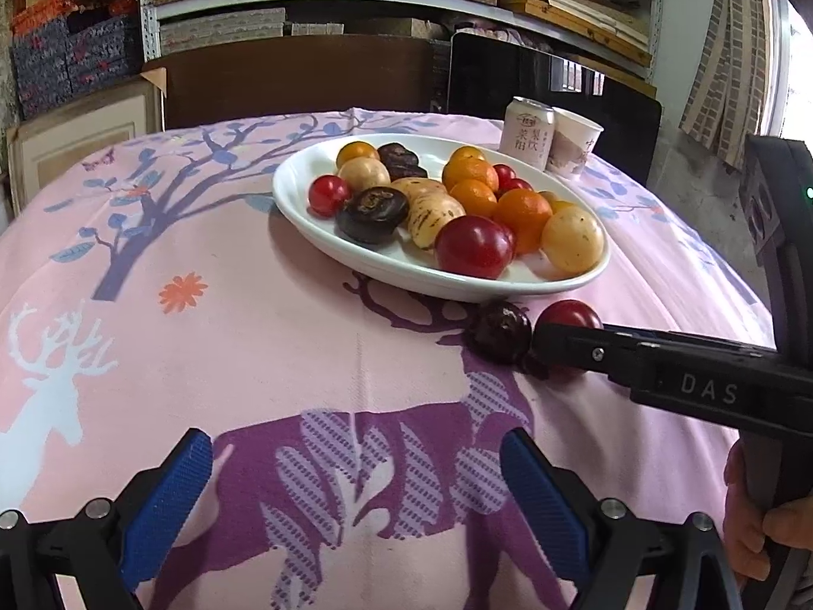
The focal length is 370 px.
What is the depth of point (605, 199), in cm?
35.0
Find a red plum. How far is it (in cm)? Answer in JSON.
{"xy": [569, 311], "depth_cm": 15.5}
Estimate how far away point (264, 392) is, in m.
0.159
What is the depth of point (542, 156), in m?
0.369
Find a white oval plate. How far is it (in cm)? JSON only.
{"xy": [302, 221], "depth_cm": 19.0}
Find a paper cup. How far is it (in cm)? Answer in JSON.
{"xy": [575, 141], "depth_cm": 34.7}
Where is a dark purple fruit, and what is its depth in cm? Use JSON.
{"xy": [498, 334], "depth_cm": 16.2}
